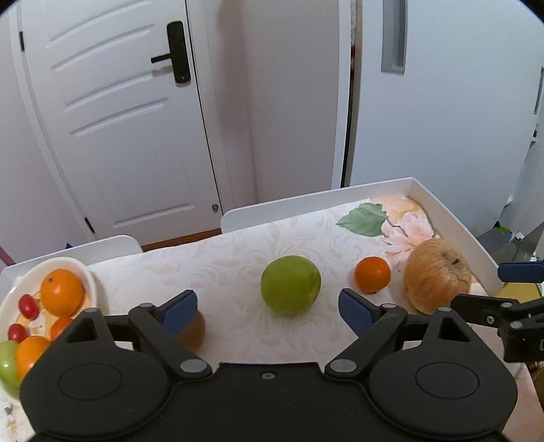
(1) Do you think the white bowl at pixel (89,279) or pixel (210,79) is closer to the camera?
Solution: white bowl at pixel (89,279)
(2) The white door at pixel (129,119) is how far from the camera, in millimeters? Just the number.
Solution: 879
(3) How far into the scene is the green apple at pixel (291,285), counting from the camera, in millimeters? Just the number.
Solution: 200
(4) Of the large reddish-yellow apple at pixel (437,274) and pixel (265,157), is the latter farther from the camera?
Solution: yes
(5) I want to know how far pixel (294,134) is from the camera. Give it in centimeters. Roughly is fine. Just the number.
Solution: 50
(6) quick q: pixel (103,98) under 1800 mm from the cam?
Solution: yes
